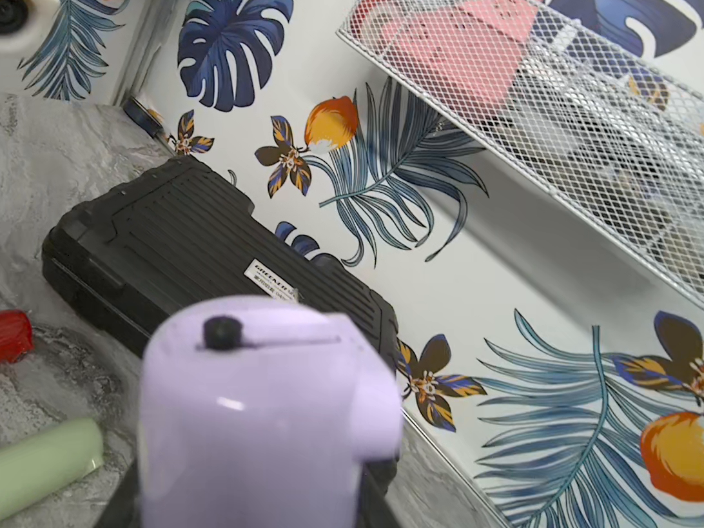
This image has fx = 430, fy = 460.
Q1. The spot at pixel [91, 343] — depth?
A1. around 35.6 cm

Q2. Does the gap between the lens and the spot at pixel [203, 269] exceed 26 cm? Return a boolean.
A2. true

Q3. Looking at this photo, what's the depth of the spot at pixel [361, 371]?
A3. around 7.3 cm

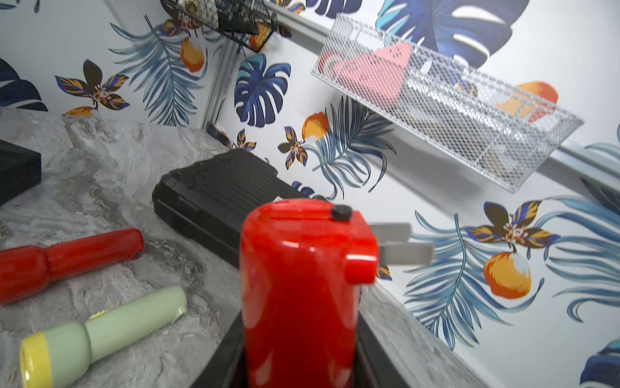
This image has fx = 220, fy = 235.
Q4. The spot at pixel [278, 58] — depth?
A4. around 65.7 cm

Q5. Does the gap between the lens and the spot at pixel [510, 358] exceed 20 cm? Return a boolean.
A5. true

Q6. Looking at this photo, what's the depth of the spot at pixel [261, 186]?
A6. around 46.2 cm

